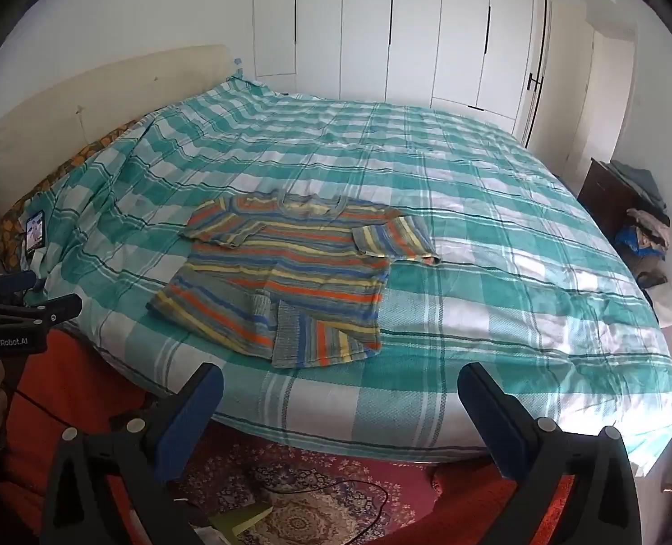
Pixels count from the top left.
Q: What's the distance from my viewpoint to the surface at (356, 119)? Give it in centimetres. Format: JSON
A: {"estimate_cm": 121.2}
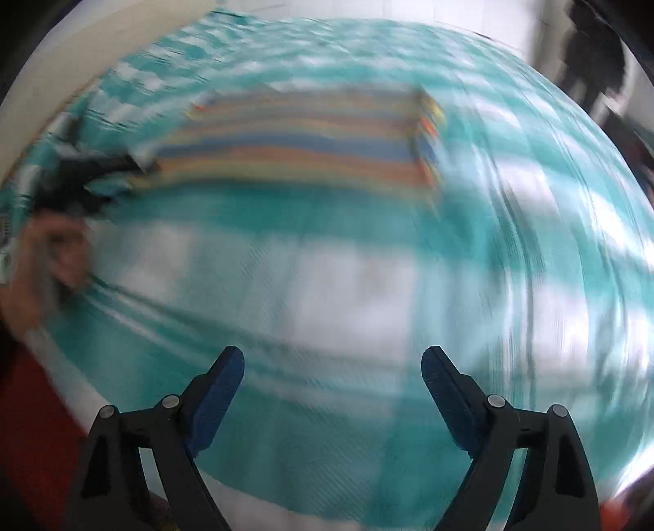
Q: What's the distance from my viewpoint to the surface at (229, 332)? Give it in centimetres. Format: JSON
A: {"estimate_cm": 15.9}
